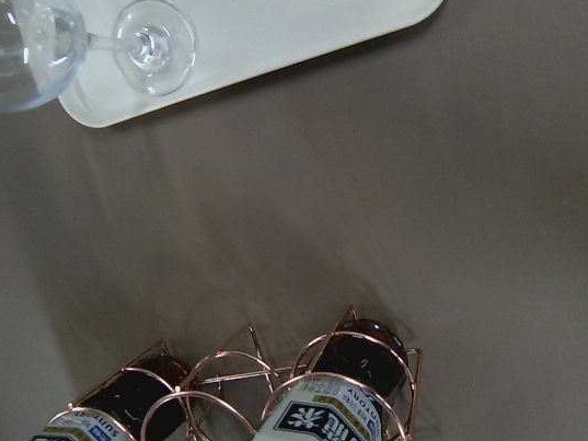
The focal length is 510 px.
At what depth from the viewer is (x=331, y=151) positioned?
1.189 feet

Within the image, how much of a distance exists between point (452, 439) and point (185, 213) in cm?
27.5

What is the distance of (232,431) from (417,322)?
19.8 cm

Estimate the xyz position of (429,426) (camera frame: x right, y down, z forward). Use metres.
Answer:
(0.106, 0.161, 0.397)

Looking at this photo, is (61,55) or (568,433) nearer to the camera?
(61,55)

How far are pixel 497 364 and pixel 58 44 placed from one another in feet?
1.152

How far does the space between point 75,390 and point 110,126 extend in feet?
0.865

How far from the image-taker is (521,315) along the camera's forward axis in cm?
35.4

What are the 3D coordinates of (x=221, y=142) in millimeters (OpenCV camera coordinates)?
(-55, -59, 384)

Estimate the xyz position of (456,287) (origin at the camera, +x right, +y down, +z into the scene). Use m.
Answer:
(0.116, 0.048, 0.363)

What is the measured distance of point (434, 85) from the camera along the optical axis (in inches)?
13.04

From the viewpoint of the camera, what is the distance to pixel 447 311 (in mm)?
369

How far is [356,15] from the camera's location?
13.03 inches

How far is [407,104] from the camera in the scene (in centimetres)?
33.9

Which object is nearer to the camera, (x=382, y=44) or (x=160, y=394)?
(x=382, y=44)

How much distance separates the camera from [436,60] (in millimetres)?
327

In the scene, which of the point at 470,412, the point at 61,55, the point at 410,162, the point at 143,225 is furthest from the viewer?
the point at 143,225

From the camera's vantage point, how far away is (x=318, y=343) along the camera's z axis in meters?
0.404

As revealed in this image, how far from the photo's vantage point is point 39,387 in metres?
0.508

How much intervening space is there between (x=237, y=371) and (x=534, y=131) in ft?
0.974

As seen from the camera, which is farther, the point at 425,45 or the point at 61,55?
the point at 425,45

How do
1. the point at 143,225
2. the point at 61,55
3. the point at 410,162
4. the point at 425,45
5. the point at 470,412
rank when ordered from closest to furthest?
the point at 61,55, the point at 425,45, the point at 410,162, the point at 470,412, the point at 143,225

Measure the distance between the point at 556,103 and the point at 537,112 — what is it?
1.2 cm
